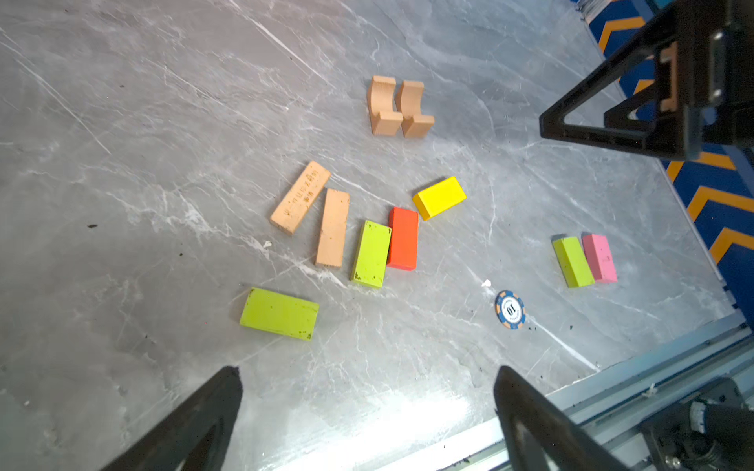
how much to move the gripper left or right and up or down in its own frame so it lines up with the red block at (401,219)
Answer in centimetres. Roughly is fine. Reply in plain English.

The sideways and vertical offset from the gripper's axis to the red block at (401,219) is 4 cm right and 3 cm down.

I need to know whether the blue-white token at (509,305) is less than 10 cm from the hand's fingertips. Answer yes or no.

No.

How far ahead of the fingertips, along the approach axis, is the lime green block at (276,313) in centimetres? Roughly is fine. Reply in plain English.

The axial distance from the jaws to the lime green block at (276,313) is 11 cm.

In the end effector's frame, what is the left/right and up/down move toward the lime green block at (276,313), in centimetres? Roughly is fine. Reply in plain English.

The in-plane displacement from the gripper axis to the lime green block at (276,313) amounts to 8 cm left and 7 cm down.

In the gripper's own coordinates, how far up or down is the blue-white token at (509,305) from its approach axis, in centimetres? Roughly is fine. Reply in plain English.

For the arm to point straight at the blue-white token at (509,305), its up/down shift in the end effector's frame is 12 cm down.

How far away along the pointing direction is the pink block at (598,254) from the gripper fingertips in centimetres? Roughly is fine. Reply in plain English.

Along where the gripper points, the separation between its tips and the pink block at (598,254) is 24 cm.

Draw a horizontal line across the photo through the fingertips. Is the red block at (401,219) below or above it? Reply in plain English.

In the photo, the red block at (401,219) is above the fingertips.

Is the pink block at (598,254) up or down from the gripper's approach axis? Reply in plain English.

For pointing at the pink block at (598,254), the required vertical shift in the tool frame is down.

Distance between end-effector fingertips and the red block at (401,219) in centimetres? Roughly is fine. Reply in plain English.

From the fingertips, the distance to the red block at (401,219) comes to 21 cm.

